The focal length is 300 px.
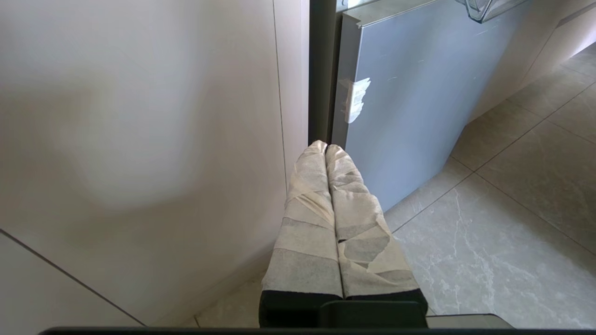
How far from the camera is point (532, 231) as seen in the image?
1.120 meters

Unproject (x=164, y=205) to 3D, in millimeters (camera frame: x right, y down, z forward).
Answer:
(-244, 66, 557)

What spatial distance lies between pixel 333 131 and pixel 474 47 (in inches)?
16.25

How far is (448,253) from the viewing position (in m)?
1.067

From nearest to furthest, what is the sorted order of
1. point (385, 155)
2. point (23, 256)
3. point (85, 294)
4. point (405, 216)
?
point (23, 256), point (85, 294), point (385, 155), point (405, 216)

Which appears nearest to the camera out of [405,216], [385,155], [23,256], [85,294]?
[23,256]

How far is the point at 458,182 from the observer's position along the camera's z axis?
1259mm

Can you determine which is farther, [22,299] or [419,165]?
[419,165]

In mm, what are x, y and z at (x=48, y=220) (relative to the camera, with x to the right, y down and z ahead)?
(-360, 74, 440)

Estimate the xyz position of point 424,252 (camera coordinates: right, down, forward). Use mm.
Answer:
(438, 290, 1069)

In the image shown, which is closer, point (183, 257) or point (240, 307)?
point (183, 257)

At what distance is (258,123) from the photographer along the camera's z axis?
1.906 ft

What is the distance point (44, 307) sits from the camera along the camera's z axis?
1.769 feet

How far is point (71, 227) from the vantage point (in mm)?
470

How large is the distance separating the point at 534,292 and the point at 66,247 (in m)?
1.263

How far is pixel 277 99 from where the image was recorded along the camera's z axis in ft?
1.848

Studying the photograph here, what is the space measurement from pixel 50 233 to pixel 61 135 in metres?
0.174

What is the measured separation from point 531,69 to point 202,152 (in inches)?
63.19

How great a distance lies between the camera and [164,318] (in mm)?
834

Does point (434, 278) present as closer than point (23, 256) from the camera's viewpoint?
No

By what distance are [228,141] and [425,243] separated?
843 mm

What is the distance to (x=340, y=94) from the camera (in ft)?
1.890

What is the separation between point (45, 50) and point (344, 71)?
16.13 inches
